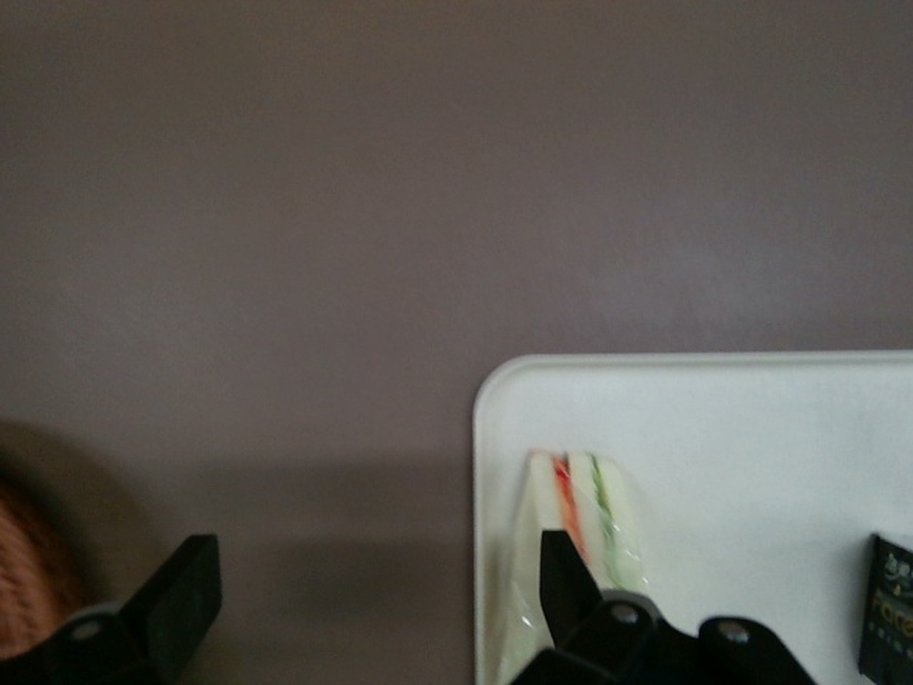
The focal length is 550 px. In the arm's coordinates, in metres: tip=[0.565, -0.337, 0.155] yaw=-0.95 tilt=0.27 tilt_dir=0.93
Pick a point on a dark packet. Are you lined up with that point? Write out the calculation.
Dark packet: pixel (888, 607)
Spot straight below the gripper: (461, 467)
Offset right in the picture: about 0.211 m
Offset up in the picture: about -0.067 m
Picture right, in the arm's axes = (cos(yaw), sin(yaw)) = (cos(-0.95), sin(-0.95)) = (0.582, -0.813)
Picture up, in the arm's axes = (-sin(yaw), cos(yaw)) = (0.813, 0.582)
Move = offset right * picture right + offset up * picture up = 0.211 * (0.582, -0.813) + (-0.067) * (0.813, 0.582) = (0.068, -0.211) m
Target = tip + move = (0.565, -0.337) + (0.068, -0.211) = (0.633, -0.548) m
Length of the move = sqrt(0.068^2 + (-0.211)^2) = 0.222 m
Lined up (within 0.02 m)? 0.222 >= 0.02, so no
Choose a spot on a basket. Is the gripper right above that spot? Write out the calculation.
Basket: pixel (26, 572)
Spot straight below the gripper: (461, 467)
Offset right in the picture: about -0.206 m
Offset up in the picture: about -0.043 m
Picture right, in the arm's axes = (cos(yaw), sin(yaw)) = (cos(-0.95), sin(-0.95)) = (0.582, -0.813)
Picture up, in the arm's axes = (-sin(yaw), cos(yaw)) = (0.813, 0.582)
Move = offset right * picture right + offset up * picture up = -0.206 * (0.582, -0.813) + (-0.043) * (0.813, 0.582) = (-0.155, 0.142) m
Target = tip + move = (0.565, -0.337) + (-0.155, 0.142) = (0.410, -0.195) m
Length of the move = sqrt((-0.155)^2 + 0.142^2) = 0.210 m
Lined up (within 0.02 m)? 0.210 >= 0.02, so no
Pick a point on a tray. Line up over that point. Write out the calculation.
Tray: pixel (742, 414)
Spot straight below the gripper: (461, 467)
Offset right in the picture: about 0.155 m
Offset up in the picture: about 0.027 m
Picture right, in the arm's axes = (cos(yaw), sin(yaw)) = (cos(-0.95), sin(-0.95)) = (0.582, -0.813)
Picture up, in the arm's axes = (-sin(yaw), cos(yaw)) = (0.813, 0.582)
Move = offset right * picture right + offset up * picture up = 0.155 * (0.582, -0.813) + 0.027 * (0.813, 0.582) = (0.112, -0.110) m
Target = tip + move = (0.565, -0.337) + (0.112, -0.110) = (0.677, -0.447) m
Length of the move = sqrt(0.112^2 + (-0.110)^2) = 0.157 m
Lined up before the move (within 0.02 m)? 0.157 >= 0.02, so no
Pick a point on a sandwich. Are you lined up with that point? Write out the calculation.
Sandwich: pixel (578, 500)
Spot straight below the gripper: (461, 467)
Offset right in the picture: about 0.064 m
Offset up in the picture: about -0.017 m
Picture right, in the arm's axes = (cos(yaw), sin(yaw)) = (cos(-0.95), sin(-0.95)) = (0.582, -0.813)
Picture up, in the arm's axes = (-sin(yaw), cos(yaw)) = (0.813, 0.582)
Move = offset right * picture right + offset up * picture up = 0.064 * (0.582, -0.813) + (-0.017) * (0.813, 0.582) = (0.023, -0.062) m
Target = tip + move = (0.565, -0.337) + (0.023, -0.062) = (0.588, -0.399) m
Length of the move = sqrt(0.023^2 + (-0.062)^2) = 0.066 m
Lined up (within 0.02 m)? 0.066 >= 0.02, so no
